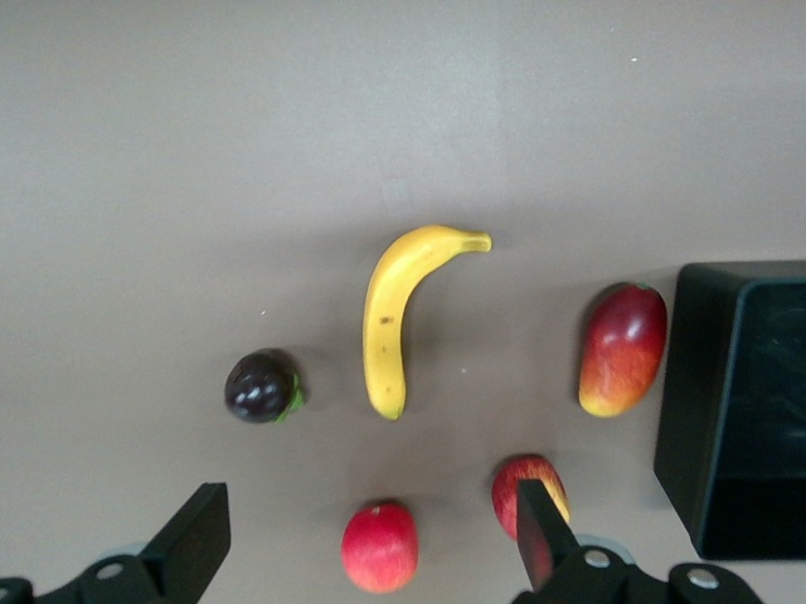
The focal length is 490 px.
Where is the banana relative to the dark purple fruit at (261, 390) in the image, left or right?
right

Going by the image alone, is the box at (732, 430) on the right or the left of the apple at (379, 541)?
right

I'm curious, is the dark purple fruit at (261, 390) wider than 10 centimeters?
no

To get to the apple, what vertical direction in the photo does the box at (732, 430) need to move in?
down

